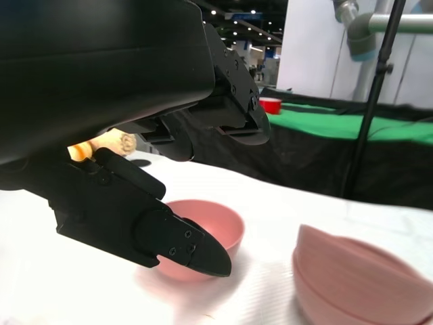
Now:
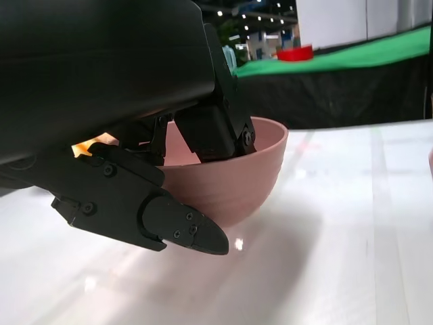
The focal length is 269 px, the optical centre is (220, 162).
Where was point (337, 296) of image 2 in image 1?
[241, 304]
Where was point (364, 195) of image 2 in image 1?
[273, 249]
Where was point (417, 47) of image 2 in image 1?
[350, 132]
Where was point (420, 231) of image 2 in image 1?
[290, 279]
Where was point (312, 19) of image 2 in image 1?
[293, 53]
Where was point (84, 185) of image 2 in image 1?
on the gripper
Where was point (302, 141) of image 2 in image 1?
[251, 189]
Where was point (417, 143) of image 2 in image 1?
[318, 216]
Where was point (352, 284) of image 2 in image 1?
[249, 300]
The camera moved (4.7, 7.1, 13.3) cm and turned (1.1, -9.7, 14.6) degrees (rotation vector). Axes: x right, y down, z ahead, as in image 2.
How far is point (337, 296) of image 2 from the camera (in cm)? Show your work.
Same point in image 1: (241, 304)
Lens distortion: small
Without the rotation = (241, 304) rotated by (-1.1, 9.7, -14.6) degrees = (326, 300)
Disparity in x = 326 - 337 = -11 px
Pixels from centre = 326 - 220 = 106 px
Depth = (focal length * move right - pixels from centre * move ahead) / disparity = (269 * 4.7 - 106 * 13.3) / (-11) = (1264.3 - 1409.8) / (-11) = -145.5 / (-11) = 13.2 cm
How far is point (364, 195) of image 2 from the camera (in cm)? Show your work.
Same point in image 1: (273, 249)
Lens distortion: small
Without the rotation = (273, 249) rotated by (-1.1, 9.7, -14.6) degrees = (345, 237)
Disparity in y = 237 - 195 = 42 px
Pixels from centre = 237 - 162 = 75 px
Depth = (focal length * move down - pixels from centre * move ahead) / disparity = (269 * 7.1 - 75 * 13.3) / 42 = (1909.9 - 997.5) / 42 = 912.4 / 42 = 21.7 cm
